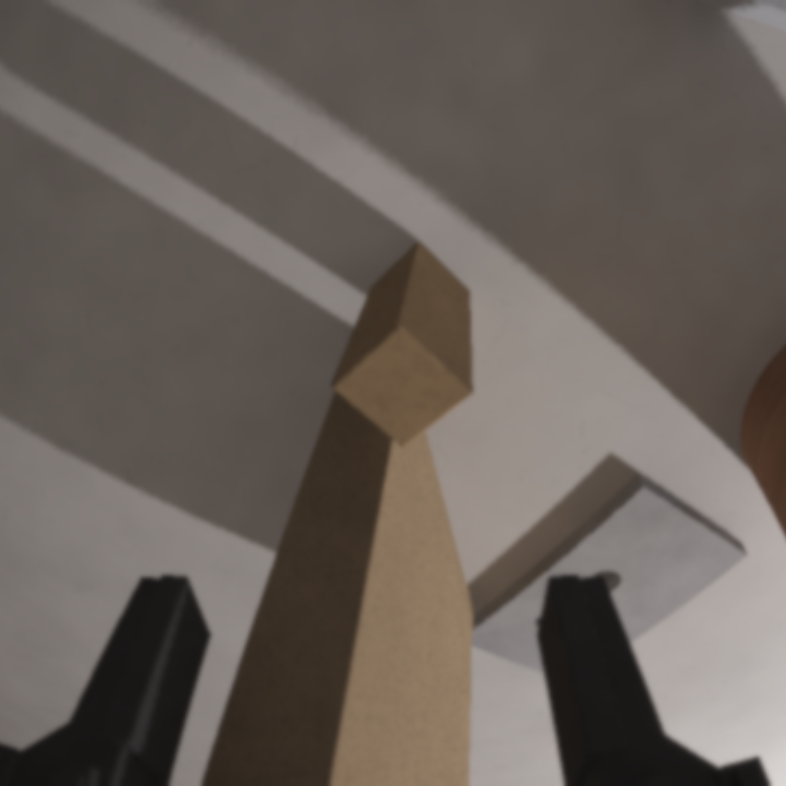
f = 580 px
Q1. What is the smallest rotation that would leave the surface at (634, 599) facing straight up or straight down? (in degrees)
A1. 0

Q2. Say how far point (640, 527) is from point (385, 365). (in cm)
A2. 16.1

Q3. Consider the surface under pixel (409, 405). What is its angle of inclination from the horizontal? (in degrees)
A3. 0

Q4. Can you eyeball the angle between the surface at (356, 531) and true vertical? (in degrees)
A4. 0

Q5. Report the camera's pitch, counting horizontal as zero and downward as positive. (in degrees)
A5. 59

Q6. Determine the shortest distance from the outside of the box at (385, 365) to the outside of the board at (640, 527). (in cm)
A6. 10.9

